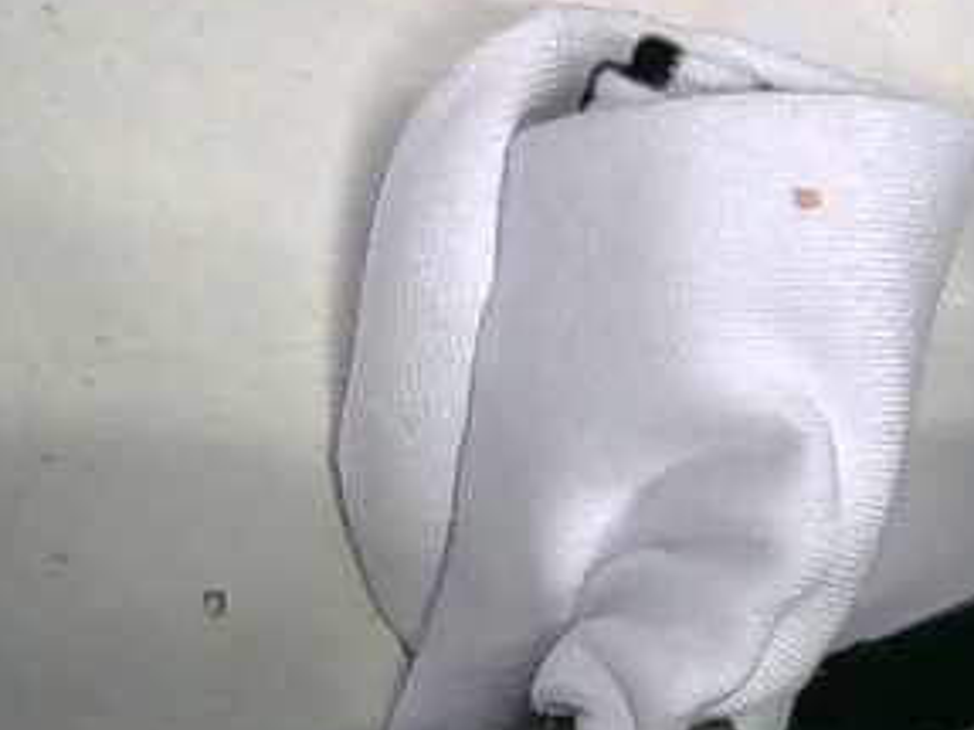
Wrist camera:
<question>Camera distance of the white fabric? Reply in plain English.</question>
<answer>Close to 13 cm.</answer>
<question>How wide does the white fabric measure? Reply in plain English.</question>
<answer>Just about 6 cm.</answer>
